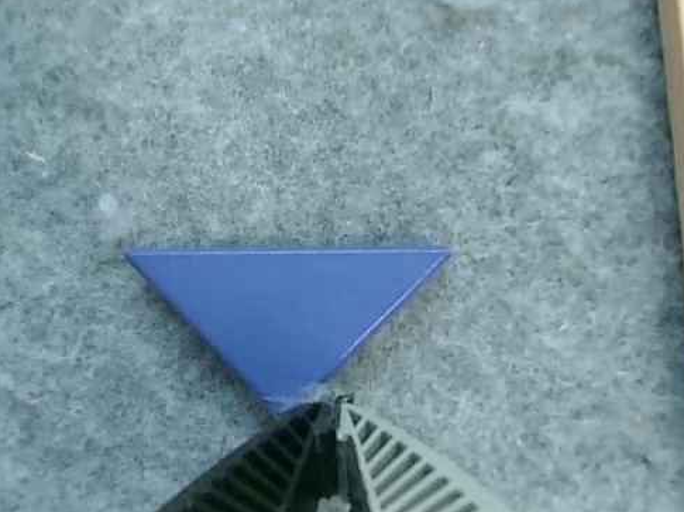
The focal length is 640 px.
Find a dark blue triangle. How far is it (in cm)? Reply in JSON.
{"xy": [285, 309], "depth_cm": 12.1}
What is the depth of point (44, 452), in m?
0.129
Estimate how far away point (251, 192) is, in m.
0.129
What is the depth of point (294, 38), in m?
0.129
